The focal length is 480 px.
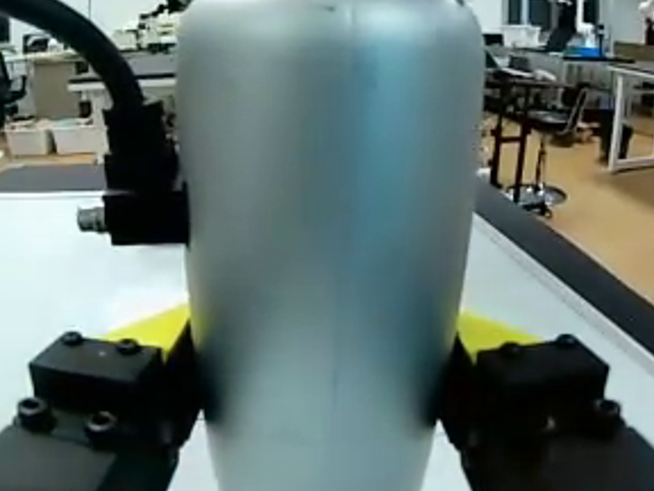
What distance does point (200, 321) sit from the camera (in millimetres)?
90

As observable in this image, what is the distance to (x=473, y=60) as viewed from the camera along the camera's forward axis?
7.1cm

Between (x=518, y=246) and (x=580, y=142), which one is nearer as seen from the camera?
(x=518, y=246)

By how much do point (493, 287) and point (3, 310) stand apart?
365 millimetres

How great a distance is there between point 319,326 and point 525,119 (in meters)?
2.498

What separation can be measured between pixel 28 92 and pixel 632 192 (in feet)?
17.466

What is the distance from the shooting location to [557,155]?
338.8cm

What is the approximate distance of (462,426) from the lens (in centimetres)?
8.9

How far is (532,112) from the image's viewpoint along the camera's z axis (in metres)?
2.525

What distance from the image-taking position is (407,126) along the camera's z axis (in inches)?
2.62

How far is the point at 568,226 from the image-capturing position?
88.41 inches

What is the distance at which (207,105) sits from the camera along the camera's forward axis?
0.227 ft

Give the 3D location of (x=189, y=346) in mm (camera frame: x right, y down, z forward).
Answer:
(-30, 23, 101)

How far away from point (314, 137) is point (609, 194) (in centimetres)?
310.0

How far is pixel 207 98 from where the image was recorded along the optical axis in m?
0.069

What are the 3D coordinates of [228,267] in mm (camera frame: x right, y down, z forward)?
(-16, 4, 78)

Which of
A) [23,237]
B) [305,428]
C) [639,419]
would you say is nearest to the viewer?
[305,428]

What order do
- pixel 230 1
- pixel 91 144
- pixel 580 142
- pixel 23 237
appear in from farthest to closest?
pixel 580 142, pixel 91 144, pixel 23 237, pixel 230 1

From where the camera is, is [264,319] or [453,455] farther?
[453,455]

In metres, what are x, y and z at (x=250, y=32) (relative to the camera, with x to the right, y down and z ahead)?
(-0.011, -0.029, 0.062)

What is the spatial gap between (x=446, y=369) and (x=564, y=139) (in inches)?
168.02

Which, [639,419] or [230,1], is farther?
[639,419]
